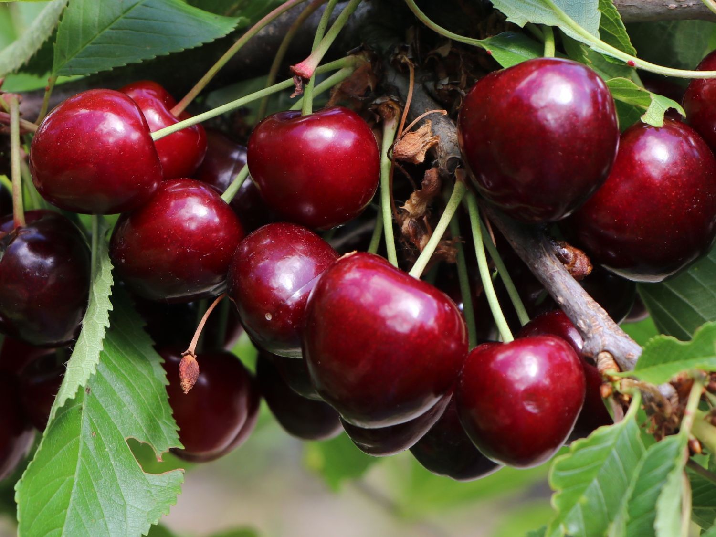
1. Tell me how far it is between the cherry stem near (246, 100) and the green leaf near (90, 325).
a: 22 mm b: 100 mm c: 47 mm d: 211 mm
c
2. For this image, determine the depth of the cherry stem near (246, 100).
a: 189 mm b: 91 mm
a
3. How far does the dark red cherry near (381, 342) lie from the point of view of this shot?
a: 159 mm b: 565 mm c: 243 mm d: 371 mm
a
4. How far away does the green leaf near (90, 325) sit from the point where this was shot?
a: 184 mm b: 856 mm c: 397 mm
a
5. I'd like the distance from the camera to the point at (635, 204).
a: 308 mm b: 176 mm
b
